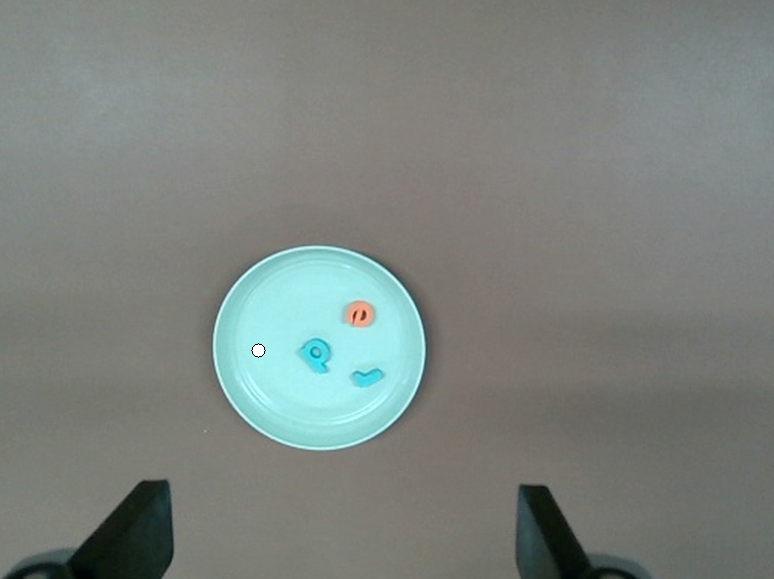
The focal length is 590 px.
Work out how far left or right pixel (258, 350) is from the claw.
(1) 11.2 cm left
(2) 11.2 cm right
1
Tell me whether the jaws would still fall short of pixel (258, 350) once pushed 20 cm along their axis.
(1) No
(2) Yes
2
